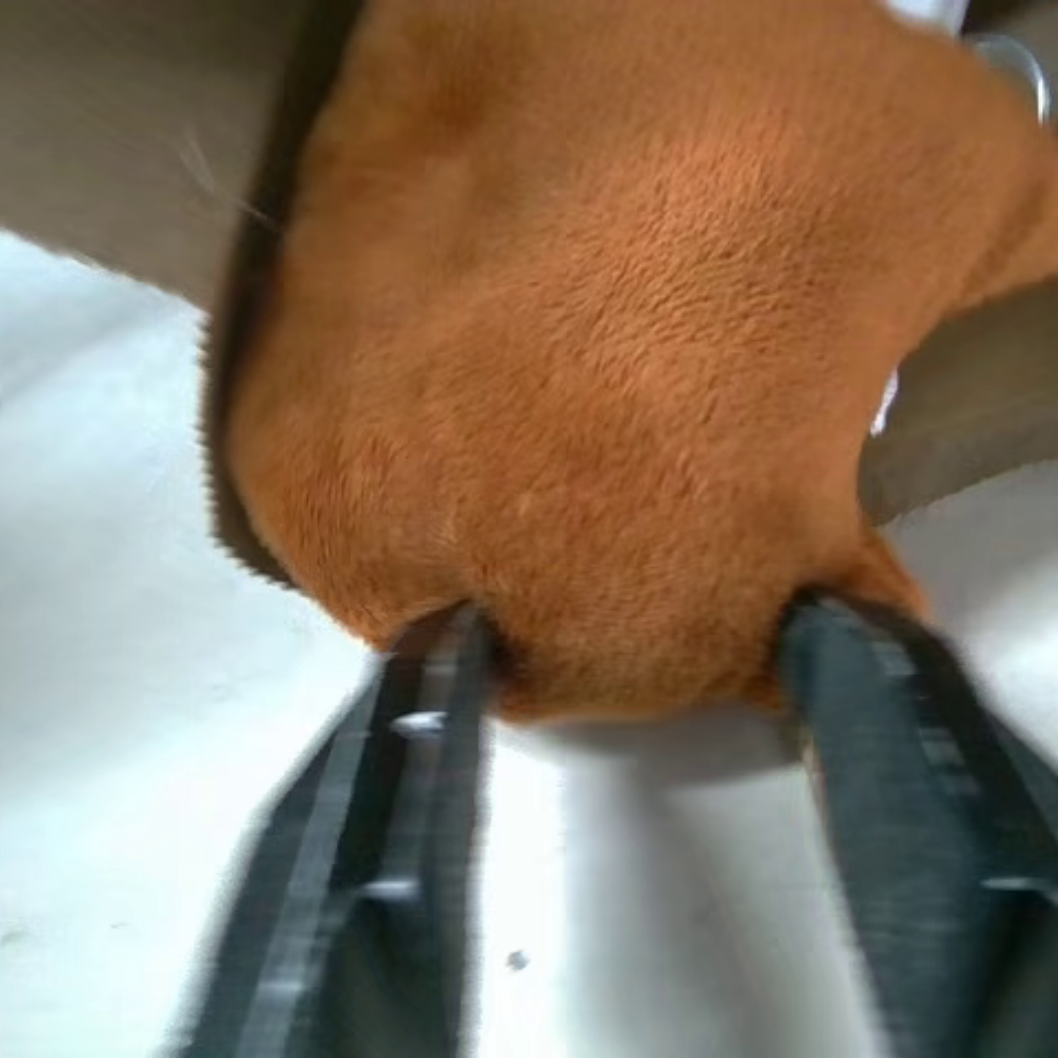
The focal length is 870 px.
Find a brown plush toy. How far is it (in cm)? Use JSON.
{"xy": [589, 375], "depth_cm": 9.0}
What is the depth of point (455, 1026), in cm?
7.1
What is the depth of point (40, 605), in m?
0.162
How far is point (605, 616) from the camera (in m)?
0.092
